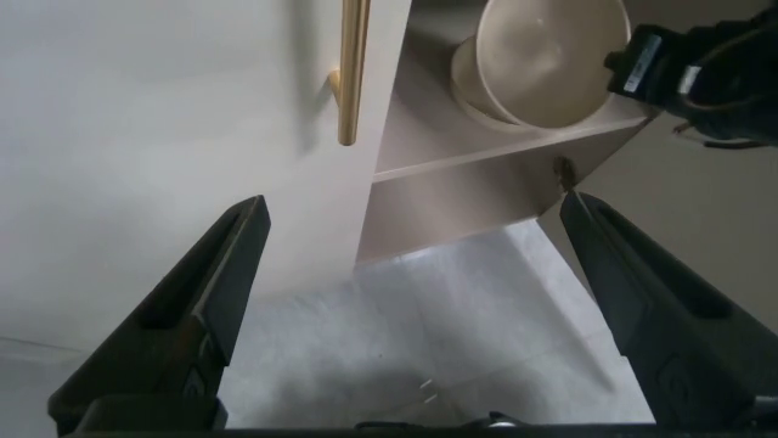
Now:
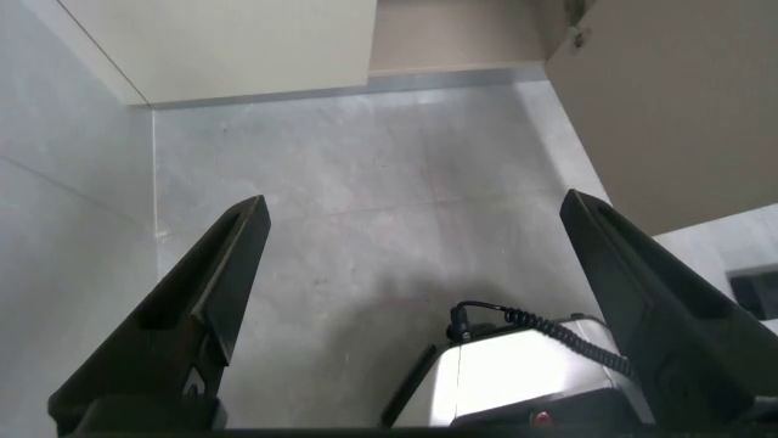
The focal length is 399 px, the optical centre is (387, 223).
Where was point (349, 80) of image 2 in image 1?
[331, 277]
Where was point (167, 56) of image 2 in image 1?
[105, 321]
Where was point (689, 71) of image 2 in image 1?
[728, 266]
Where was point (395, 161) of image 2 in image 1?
[392, 345]
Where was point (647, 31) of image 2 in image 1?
[665, 214]
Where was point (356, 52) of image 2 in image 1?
[339, 261]
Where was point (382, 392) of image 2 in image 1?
out of view
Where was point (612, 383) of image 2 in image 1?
out of view
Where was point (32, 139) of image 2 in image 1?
out of view
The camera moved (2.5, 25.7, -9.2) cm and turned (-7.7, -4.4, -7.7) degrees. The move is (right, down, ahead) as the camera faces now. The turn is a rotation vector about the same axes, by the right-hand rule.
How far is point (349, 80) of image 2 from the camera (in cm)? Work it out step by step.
Same point in image 1: (331, 277)
Lens distortion: small
With the camera's turn undone = (331, 277) rotated by (7.7, 4.4, 7.7) degrees = (359, 217)
Shift in y = 217 - 80 = 137 px
Pixels from centre = 217 - 223 = -6 px
Depth = (focal length * move down - pixels from centre * move ahead) / shift = (399 * 25.7 - (-6) * (-9.2)) / 137 = (10254.3 - 55.2) / 137 = 10199.1 / 137 = 74.4 cm
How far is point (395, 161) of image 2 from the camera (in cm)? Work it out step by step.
Same point in image 1: (392, 345)
Lens distortion: small
With the camera's turn undone = (392, 345) rotated by (7.7, 4.4, 7.7) degrees = (410, 290)
Shift in y = 290 - 161 = 129 px
Pixels from centre = 290 - 223 = 67 px
Depth = (focal length * move down - pixels from centre * move ahead) / shift = (399 * 25.7 - 67 * (-9.2)) / 129 = (10254.3 - (-616.4)) / 129 = 10870.7 / 129 = 84.3 cm
